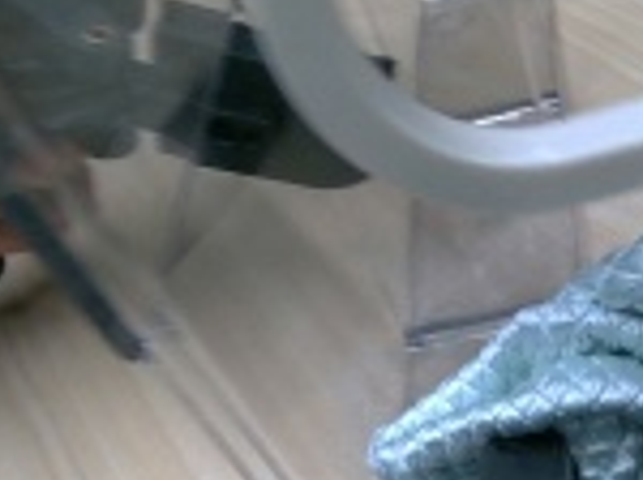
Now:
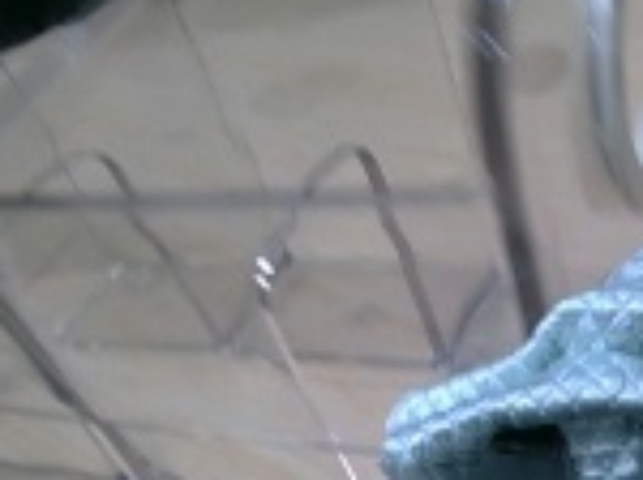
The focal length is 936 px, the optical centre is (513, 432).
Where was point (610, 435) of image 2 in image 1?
moved
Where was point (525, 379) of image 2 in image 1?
moved
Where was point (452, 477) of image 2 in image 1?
on the gripper
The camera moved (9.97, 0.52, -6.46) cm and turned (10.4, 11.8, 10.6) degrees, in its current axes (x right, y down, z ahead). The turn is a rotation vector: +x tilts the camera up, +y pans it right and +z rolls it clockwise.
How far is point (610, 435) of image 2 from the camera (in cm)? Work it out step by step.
In image 1: it moved, so can't triangulate
Depth by eye ≈ 9.6 cm
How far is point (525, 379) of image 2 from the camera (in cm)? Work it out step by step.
In image 1: it moved, so can't triangulate
Depth by eye ≈ 9.9 cm
